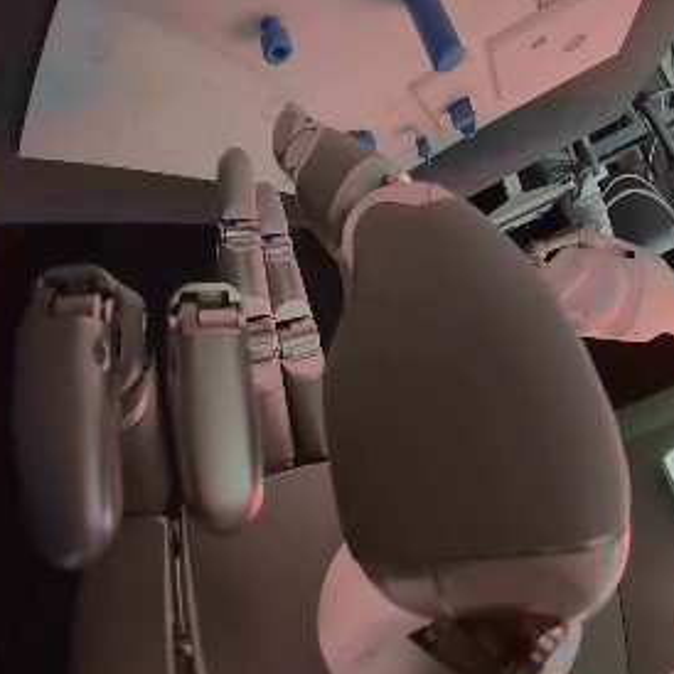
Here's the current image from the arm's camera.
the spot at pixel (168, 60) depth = 134 mm.
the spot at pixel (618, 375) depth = 2212 mm.
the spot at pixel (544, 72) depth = 243 mm.
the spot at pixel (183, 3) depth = 99 mm.
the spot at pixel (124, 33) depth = 107 mm.
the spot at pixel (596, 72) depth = 278 mm.
